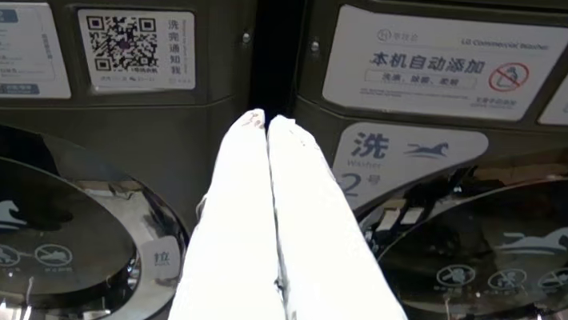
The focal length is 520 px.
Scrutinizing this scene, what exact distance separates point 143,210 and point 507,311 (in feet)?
1.984

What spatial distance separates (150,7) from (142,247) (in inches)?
14.61

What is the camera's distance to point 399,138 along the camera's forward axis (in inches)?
21.51

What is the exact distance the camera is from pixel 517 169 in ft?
1.981

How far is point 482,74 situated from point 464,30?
0.053m

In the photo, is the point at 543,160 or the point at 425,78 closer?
the point at 425,78

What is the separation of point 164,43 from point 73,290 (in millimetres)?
499

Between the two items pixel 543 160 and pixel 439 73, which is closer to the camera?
pixel 439 73

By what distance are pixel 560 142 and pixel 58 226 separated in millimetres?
586

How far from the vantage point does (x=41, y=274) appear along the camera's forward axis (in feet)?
2.429

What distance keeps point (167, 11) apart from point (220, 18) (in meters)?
0.045

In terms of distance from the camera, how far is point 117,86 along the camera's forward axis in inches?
18.97

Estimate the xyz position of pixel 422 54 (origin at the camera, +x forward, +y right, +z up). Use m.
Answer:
(0.470, 0.116, 0.090)

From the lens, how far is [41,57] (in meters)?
0.441

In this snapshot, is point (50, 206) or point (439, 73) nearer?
point (439, 73)

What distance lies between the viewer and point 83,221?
0.657 metres

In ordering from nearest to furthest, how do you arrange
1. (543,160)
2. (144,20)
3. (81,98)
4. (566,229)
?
(144,20) → (81,98) → (543,160) → (566,229)

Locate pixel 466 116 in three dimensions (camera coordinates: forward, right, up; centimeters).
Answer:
(52.3, 16.9, 4.1)

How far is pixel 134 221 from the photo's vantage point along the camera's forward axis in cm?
65.1

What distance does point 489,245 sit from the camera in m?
0.730

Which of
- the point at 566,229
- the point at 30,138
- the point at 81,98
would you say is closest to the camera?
the point at 81,98

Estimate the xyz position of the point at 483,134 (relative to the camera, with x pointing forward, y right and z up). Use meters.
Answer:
(0.543, 0.192, 0.026)

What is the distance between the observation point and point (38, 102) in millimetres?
481
